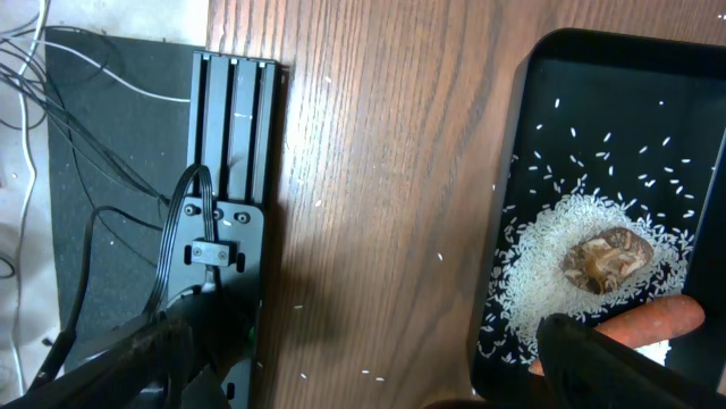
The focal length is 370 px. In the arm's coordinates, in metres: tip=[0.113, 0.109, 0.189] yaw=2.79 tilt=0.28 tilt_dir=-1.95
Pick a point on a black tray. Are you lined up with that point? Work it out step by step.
Black tray: pixel (639, 86)
Where the gripper would land: (363, 203)
Offset right in the picture ≈ 0.204 m
Offset up in the picture ≈ 0.092 m
Picture right, in the arm's axes = (cos(yaw), sin(yaw)) = (cos(2.79), sin(2.79)) = (-0.939, 0.344)
Picture up, in the arm's axes = (-sin(yaw), cos(yaw)) = (-0.344, -0.939)
Move = offset right × picture right + offset up × picture up = 0.204 × (-0.939, 0.344) + 0.092 × (-0.344, -0.939) = (-0.223, -0.016) m
Target = tip + move = (0.113, 0.109) + (-0.223, -0.016) = (-0.110, 0.093) m
Distance to move = √((-0.223)² + (-0.016)²) = 0.224 m
Lined up (within 0.02 m)? 0.224 ≥ 0.02, so no
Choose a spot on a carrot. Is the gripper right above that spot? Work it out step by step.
Carrot: pixel (669, 317)
Where the gripper would land: (363, 203)
Offset right in the picture ≈ 0.234 m
Offset up in the picture ≈ -0.079 m
Picture right, in the arm's axes = (cos(yaw), sin(yaw)) = (cos(2.79), sin(2.79)) = (-0.939, 0.344)
Picture up, in the arm's axes = (-sin(yaw), cos(yaw)) = (-0.344, -0.939)
Move = offset right × picture right + offset up × picture up = 0.234 × (-0.939, 0.344) + (-0.079) × (-0.344, -0.939) = (-0.193, 0.155) m
Target = tip + move = (0.113, 0.109) + (-0.193, 0.155) = (-0.080, 0.264) m
Distance to move = √((-0.193)² + 0.155²) = 0.248 m
Lined up (within 0.02 m)? 0.248 ≥ 0.02, so no
